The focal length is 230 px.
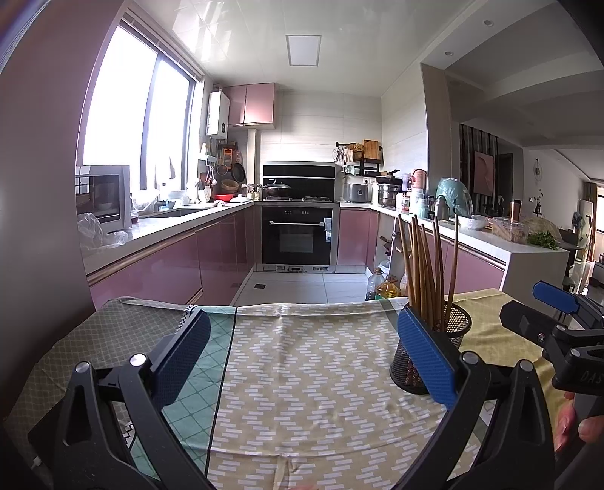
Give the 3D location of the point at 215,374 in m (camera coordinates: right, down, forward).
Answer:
(-0.115, 0.171, 0.254)

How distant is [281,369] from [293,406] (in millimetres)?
66

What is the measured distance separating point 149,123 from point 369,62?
82.94 inches

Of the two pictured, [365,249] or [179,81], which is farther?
[365,249]

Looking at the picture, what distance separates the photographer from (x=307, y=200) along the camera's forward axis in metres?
2.47

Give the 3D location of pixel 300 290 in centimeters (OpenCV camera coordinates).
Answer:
(-2.7, 44.5, 219.6)

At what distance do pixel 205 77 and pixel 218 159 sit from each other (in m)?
1.04

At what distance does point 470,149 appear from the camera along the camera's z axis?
107.37 inches

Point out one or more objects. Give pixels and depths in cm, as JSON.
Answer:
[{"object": "oven", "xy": [298, 237], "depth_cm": 254.3}, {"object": "tablecloth", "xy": [302, 377], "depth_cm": 26.6}, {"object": "chopsticks", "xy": [426, 264], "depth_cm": 28.7}]

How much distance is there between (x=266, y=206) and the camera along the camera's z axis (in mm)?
2441

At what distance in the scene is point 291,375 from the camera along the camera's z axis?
0.882 feet

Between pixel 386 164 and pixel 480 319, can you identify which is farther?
pixel 386 164

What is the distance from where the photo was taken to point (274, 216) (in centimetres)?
247.3

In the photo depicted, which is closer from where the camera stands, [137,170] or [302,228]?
[137,170]

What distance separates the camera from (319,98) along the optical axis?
8.647ft

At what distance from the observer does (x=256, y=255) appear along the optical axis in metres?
2.58

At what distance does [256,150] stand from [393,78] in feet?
6.31

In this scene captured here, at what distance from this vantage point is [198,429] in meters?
0.17
